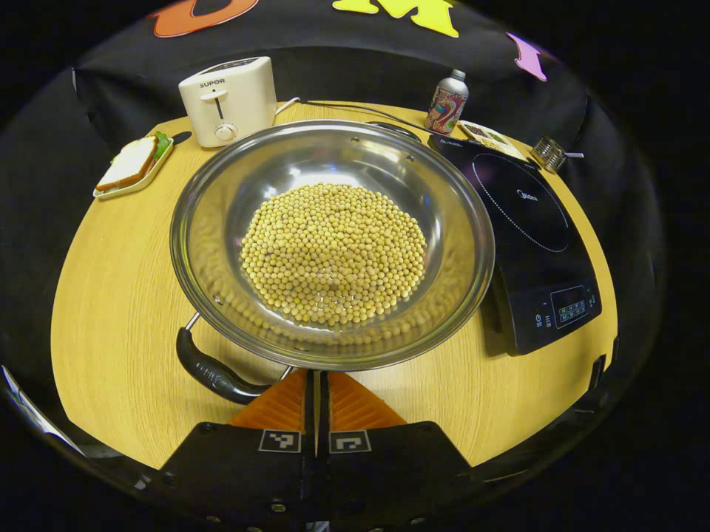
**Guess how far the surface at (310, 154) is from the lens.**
Somewhere near 22.8 centimetres.

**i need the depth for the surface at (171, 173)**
It's about 24.5 centimetres away.

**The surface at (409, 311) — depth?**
Its depth is about 18.1 centimetres.

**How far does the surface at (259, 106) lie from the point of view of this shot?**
About 24.0 centimetres from the camera.

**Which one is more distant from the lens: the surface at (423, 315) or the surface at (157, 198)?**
I'd go with the surface at (157, 198).

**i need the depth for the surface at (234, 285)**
About 16.4 centimetres.

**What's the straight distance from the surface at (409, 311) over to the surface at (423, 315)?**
1.8 centimetres or so.

